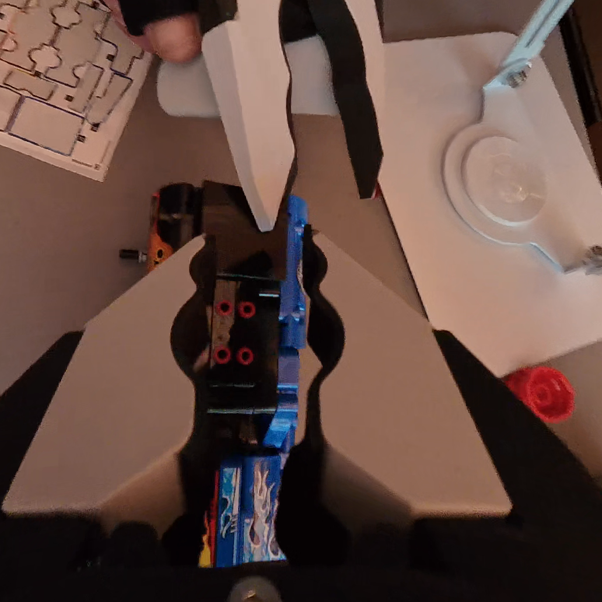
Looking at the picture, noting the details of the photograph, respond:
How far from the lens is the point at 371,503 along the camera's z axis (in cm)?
7.0

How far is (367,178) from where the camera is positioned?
0.212 metres

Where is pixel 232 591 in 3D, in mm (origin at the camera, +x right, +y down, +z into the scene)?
(-8, 31, 52)

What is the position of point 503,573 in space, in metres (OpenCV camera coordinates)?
(0.023, 0.032, 0.060)

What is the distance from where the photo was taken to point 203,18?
0.449ft

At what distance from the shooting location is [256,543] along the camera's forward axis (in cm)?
16.5

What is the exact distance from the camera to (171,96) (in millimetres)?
171

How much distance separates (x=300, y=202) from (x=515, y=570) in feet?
0.460

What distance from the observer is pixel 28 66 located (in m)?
0.239

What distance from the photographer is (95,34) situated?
255 mm

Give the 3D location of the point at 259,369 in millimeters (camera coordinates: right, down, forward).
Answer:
(-16, 23, 162)

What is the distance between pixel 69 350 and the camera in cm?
8.4

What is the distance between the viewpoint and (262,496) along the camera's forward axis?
16.3 centimetres
